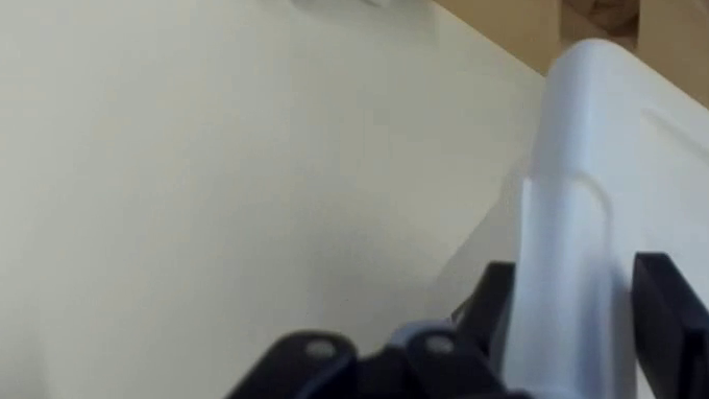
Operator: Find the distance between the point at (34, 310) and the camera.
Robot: 9.9 inches
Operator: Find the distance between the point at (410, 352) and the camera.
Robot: 4.8 inches
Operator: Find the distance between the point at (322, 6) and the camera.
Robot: 12.7 inches
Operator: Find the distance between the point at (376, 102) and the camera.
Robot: 12.5 inches
